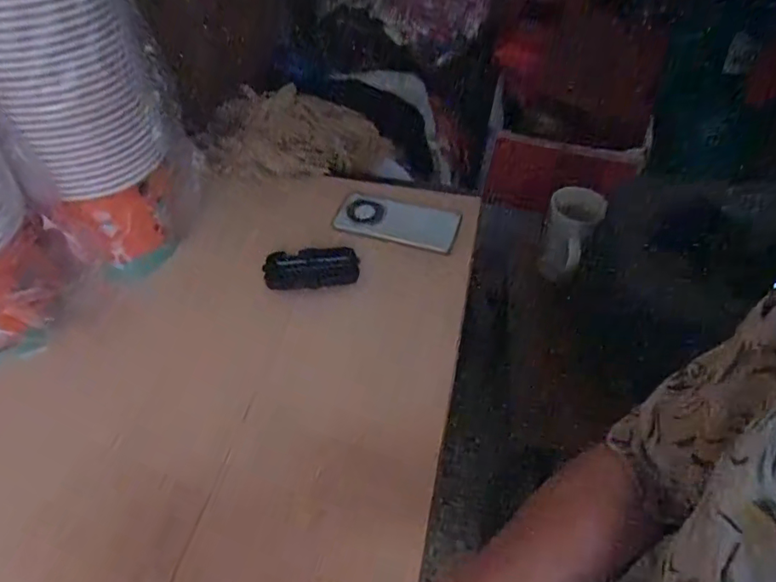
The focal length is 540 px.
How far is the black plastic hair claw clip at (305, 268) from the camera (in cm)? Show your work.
Edge pixels: (262, 270), (359, 266)
Actual size ≈ 12.0 cm
Apparent size = √((359 − 262)² + (270 − 266)²) = 97 px
Depth = focal length × actual size ÷ apparent size = 540 × 12.0 ÷ 97 = 66.8 cm
